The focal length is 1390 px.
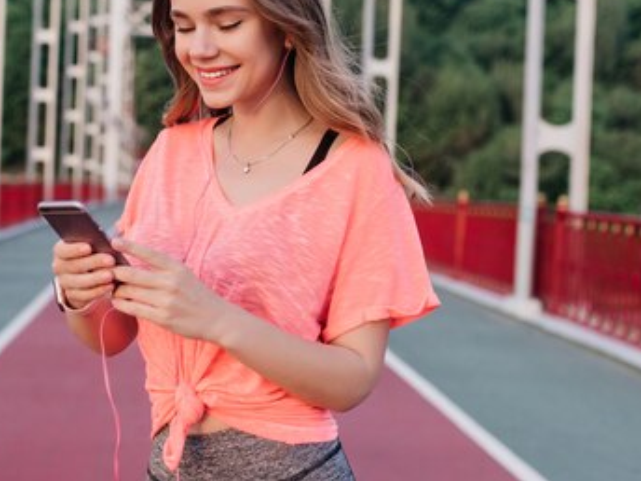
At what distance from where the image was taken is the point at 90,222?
1.53 m

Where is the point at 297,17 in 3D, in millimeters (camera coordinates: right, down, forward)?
(-30, -285, 1771)

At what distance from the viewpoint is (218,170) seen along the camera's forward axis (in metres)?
1.87

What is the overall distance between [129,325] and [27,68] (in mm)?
73647

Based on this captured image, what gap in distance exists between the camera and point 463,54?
2235 inches

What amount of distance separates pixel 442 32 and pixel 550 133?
148 feet

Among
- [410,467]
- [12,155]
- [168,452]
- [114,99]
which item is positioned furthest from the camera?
[12,155]

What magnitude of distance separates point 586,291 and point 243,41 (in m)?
10.2

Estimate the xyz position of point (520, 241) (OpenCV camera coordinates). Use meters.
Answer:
(1.90, 0.01, 13.33)

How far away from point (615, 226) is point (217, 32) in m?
9.46

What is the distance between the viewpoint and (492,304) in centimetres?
1396

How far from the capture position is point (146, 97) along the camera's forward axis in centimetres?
6647

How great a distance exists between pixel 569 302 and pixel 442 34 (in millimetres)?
46717

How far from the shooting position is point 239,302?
1716 mm

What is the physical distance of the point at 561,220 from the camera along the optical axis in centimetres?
1264

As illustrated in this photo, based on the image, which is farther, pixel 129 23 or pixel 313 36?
pixel 129 23

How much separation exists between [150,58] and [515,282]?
5819 centimetres

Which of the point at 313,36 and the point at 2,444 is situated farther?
the point at 2,444

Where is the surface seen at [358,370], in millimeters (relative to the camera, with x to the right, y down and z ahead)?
(46, 156, 1689)

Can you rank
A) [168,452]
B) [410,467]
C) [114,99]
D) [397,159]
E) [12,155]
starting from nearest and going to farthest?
[168,452] → [397,159] → [410,467] → [114,99] → [12,155]

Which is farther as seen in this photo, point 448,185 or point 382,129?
point 448,185

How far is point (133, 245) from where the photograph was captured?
1476 mm

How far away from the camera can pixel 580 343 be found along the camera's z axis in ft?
36.1
